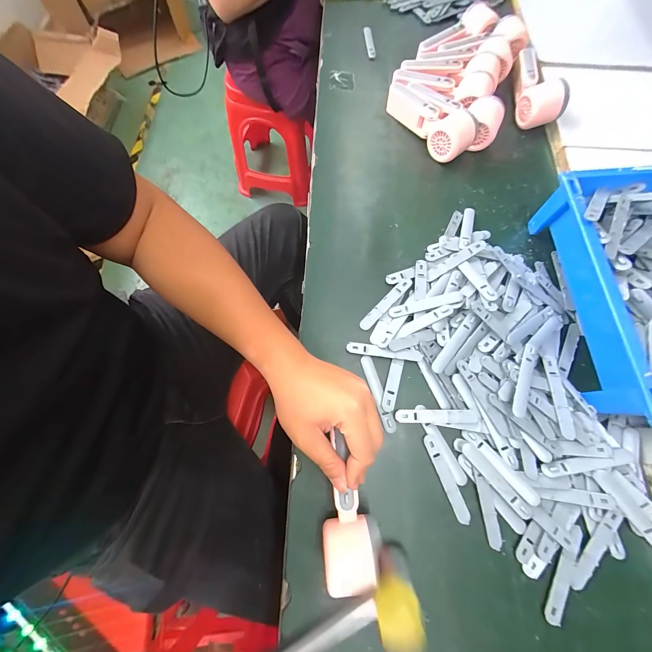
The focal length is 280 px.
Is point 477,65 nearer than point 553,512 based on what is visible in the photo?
No

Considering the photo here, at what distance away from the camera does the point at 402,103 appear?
46.3cm

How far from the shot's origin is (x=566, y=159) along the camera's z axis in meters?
0.46

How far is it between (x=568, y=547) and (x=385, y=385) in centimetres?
24.2

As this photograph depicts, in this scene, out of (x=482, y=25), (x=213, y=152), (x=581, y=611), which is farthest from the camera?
(x=213, y=152)

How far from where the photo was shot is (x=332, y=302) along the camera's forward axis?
1.246ft

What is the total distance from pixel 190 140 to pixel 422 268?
181.5 cm

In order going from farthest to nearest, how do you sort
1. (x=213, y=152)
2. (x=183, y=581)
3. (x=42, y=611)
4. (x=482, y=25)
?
(x=213, y=152) > (x=482, y=25) > (x=42, y=611) > (x=183, y=581)

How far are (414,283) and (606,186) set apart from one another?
270mm

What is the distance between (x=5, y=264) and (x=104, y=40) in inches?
81.02

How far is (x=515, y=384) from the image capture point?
12.38 inches

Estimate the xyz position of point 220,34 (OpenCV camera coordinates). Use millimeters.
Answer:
(-322, -894, 843)

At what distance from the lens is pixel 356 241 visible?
0.41 metres

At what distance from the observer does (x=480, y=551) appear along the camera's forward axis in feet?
0.96

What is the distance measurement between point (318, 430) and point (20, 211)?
0.28 metres

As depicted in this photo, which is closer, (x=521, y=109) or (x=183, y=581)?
(x=183, y=581)

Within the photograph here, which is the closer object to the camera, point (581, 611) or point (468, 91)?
point (581, 611)

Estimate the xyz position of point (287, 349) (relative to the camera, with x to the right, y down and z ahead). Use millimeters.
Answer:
(-40, 25, 285)

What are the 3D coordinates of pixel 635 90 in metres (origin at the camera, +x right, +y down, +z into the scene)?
(0.517, -0.393, 0.459)

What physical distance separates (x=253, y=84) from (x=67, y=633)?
1380 millimetres

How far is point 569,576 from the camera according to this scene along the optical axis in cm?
28.4

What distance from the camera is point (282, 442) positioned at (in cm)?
80.2

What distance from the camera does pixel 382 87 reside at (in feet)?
1.71
